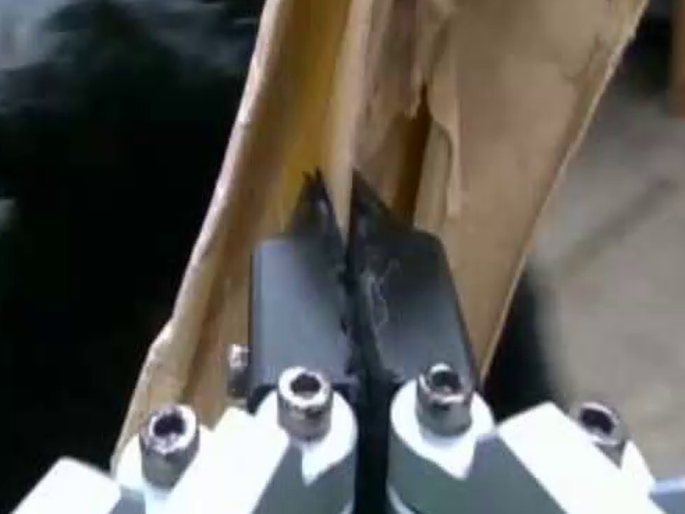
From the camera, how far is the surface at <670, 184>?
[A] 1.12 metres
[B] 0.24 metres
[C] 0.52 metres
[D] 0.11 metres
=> A
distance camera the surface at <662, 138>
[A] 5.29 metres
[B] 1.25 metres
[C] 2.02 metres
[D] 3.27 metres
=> B
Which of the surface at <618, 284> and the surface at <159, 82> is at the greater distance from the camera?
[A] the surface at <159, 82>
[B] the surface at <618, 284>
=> B
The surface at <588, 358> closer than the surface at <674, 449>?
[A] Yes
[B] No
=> B
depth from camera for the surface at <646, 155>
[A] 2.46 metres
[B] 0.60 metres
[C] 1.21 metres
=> C
